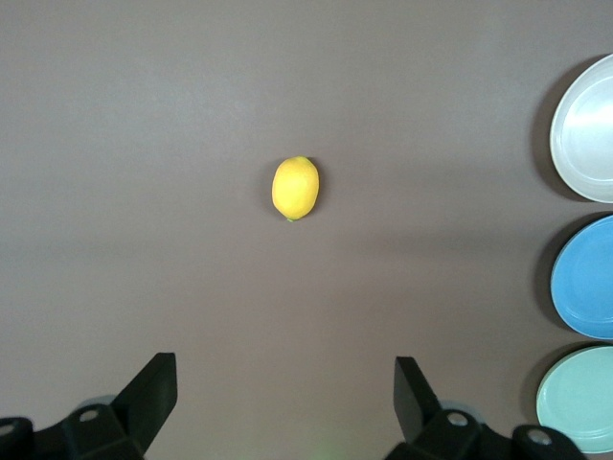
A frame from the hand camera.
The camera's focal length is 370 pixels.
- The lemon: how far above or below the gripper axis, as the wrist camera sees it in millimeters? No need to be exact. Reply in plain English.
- That's 93 millimeters up, gripper frame.
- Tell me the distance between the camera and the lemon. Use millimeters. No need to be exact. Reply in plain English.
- It's about 486 millimeters away.
